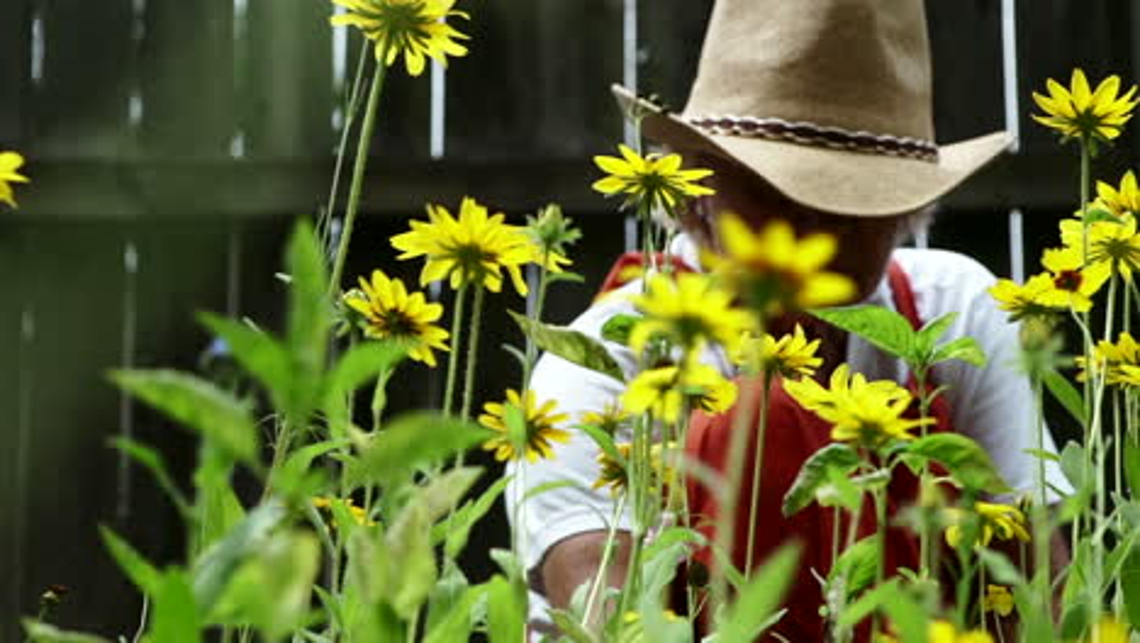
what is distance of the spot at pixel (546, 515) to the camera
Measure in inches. 86.3 inches
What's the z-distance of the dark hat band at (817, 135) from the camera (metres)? 2.067 metres
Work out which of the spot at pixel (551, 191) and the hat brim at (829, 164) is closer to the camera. The hat brim at (829, 164)
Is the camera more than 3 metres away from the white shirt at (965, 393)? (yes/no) No
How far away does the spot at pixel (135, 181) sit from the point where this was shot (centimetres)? 260.5 centimetres
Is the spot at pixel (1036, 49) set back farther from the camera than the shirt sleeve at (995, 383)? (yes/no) Yes
